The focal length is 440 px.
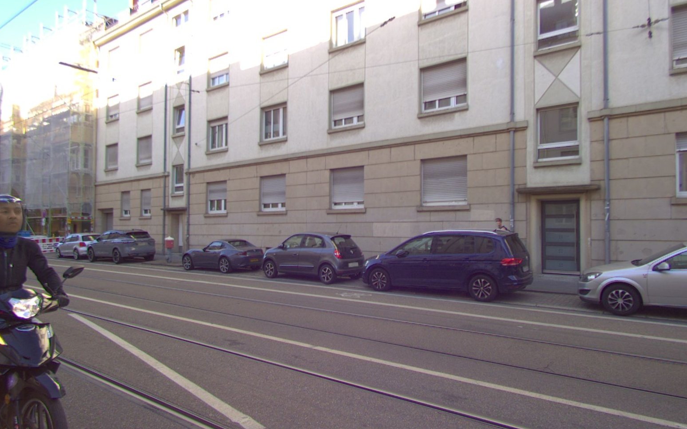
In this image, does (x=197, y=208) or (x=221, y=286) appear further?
(x=197, y=208)

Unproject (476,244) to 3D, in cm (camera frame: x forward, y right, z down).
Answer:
(1062, 315, 69)

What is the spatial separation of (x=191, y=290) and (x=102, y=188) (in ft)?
75.4

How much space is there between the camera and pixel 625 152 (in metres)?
12.2

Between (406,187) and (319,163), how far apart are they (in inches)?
166

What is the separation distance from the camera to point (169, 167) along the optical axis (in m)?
25.4

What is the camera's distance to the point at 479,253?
10511 millimetres

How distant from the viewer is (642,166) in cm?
1201

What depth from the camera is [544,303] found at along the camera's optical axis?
398 inches

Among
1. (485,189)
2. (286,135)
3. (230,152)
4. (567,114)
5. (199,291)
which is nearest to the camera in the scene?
(199,291)

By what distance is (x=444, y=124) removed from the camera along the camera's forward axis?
15315 millimetres

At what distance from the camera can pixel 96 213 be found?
1198 inches

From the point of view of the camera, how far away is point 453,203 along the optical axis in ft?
50.1

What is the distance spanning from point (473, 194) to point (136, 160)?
21.8 meters

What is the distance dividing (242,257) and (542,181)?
10.3 m

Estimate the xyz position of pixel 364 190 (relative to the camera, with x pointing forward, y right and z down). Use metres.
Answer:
(17.20, 0.78, -0.92)

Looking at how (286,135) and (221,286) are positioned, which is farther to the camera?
(286,135)

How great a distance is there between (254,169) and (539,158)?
12477mm

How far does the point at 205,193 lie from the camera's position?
23.2 m

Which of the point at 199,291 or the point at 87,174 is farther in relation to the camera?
the point at 87,174

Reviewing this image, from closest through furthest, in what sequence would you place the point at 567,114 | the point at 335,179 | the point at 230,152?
the point at 567,114 < the point at 335,179 < the point at 230,152

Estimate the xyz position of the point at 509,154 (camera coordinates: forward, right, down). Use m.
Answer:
(14.02, 5.18, -1.82)

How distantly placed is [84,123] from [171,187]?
38.5 feet
